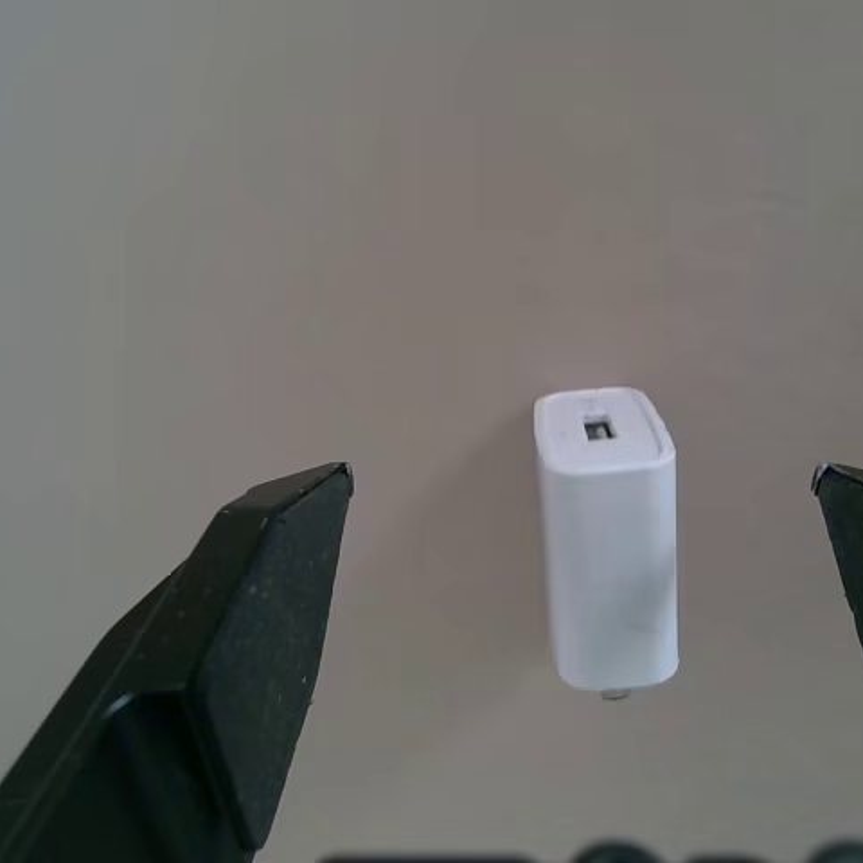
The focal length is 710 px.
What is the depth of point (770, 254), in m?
0.148
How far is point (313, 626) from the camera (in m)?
0.088
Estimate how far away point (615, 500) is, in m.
0.117
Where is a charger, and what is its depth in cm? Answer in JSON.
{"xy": [606, 450], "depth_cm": 12.2}
